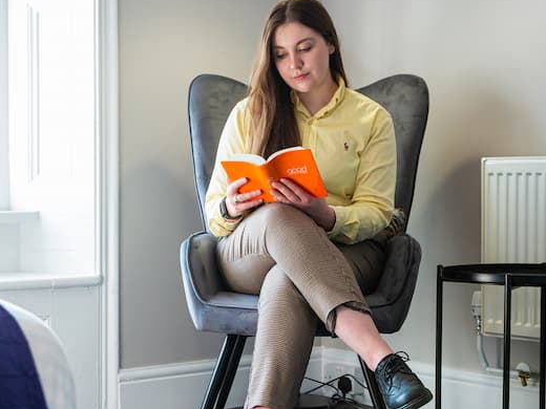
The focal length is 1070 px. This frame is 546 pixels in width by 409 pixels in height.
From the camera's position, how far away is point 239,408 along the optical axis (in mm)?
3209

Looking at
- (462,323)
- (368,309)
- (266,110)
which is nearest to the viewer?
(368,309)

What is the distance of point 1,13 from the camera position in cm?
325

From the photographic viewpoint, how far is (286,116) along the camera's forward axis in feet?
8.52

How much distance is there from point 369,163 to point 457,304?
669 millimetres

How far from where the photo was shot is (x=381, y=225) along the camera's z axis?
8.19 ft

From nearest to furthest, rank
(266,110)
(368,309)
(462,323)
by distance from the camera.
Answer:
(368,309) < (266,110) < (462,323)

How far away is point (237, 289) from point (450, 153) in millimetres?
895

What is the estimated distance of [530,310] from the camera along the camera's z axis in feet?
9.02

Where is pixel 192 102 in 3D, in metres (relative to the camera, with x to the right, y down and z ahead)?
(-0.21, -0.27, 2.84)

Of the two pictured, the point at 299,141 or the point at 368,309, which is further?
the point at 299,141

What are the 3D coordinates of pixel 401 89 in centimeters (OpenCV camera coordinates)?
(34, -30, 287)

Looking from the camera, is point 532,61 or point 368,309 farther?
point 532,61

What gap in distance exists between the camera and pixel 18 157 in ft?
10.6

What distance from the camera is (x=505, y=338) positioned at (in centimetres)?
228

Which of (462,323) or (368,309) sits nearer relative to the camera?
(368,309)

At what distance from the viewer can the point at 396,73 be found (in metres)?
3.20

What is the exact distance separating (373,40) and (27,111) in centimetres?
106

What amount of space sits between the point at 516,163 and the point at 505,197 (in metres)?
0.09

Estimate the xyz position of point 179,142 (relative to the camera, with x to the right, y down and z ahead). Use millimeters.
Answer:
(-274, -182, 3127)

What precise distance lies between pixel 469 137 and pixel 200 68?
81 cm

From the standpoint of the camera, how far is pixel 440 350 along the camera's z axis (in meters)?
2.47

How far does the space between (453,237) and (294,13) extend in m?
0.85
